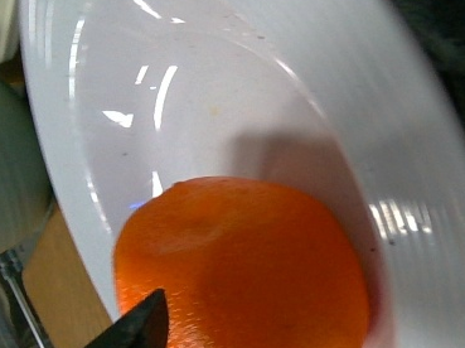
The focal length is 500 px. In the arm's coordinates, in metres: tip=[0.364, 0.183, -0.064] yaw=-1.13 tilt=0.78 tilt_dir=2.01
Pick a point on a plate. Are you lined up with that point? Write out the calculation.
Plate: at (208, 34)
Where the gripper would land if it went straight down: (368, 286)
Error right in the image ≈ -0.083 m
Error up in the image ≈ 0.033 m
Image right, in the arm's axes = (cos(yaw), sin(yaw)) = (cos(-1.13), sin(-1.13)) = (0.427, -0.904)
Image up, in the arm's axes = (-sin(yaw), cos(yaw)) = (0.904, 0.427)
Move = error right × image right + error up × image up = -0.083 × (0.427, -0.904) + 0.033 × (0.904, 0.427) = (-0.006, 0.089) m
Target = tip + move = (0.364, 0.183) + (-0.006, 0.089) = (0.358, 0.272) m
Length of the move = √((-0.006)² + 0.089²) = 0.089 m
Lined up (within 0.02 m)? 0.089 ≥ 0.02, so no
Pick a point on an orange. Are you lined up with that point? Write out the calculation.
Orange: at (255, 265)
Where the gripper would land if it went straight down: (368, 286)
Error right in the image ≈ -0.025 m
Error up in the image ≈ -0.005 m, after correcting for the viewing angle (in raw pixels, the point is above the landing spot)
Image right, in the arm's axes = (cos(yaw), sin(yaw)) = (cos(-1.13), sin(-1.13)) = (0.427, -0.904)
Image up, in the arm's axes = (-sin(yaw), cos(yaw)) = (0.904, 0.427)
Move = error right × image right + error up × image up = -0.025 × (0.427, -0.904) + (-0.005) × (0.904, 0.427) = (-0.015, 0.020) m
Target = tip + move = (0.364, 0.183) + (-0.015, 0.020) = (0.349, 0.203) m
Length of the move = √((-0.015)² + 0.020²) = 0.025 m
Lined up (within 0.02 m)? 0.025 ≥ 0.02, so no
